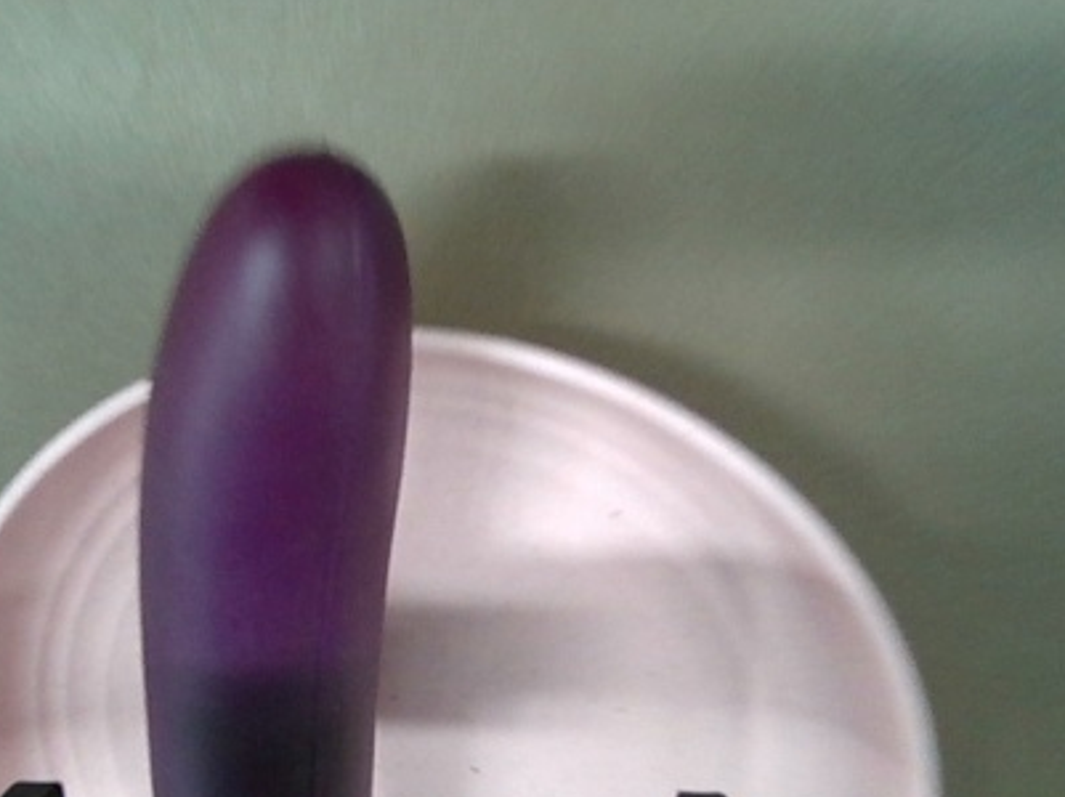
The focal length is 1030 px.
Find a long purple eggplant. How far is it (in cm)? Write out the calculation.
Location: (269, 636)
Edges: (141, 612), (382, 628)
Apparent size = √((382 - 141)² + (628 - 612)²) = 242 px
Actual size ≈ 3.7 cm
Distance = focal length · actual size / apparent size = 1030 · 3.7 / 242 = 15.7 cm
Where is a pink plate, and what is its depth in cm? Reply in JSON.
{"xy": [641, 692], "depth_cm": 20.3}
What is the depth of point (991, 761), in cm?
20.7
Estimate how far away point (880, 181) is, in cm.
17.5
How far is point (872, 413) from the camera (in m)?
0.19
